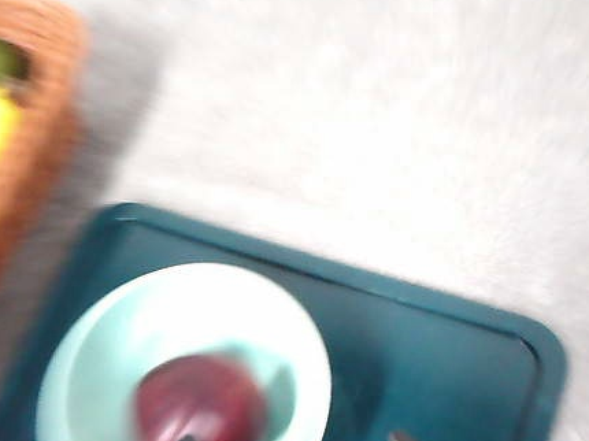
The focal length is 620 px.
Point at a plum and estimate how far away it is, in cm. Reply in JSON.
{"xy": [200, 410], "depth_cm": 25.2}
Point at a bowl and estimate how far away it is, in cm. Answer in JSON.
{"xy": [88, 391], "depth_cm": 27.9}
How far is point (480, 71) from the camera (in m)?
0.359
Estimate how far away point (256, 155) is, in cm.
36.4
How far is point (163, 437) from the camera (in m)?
0.252
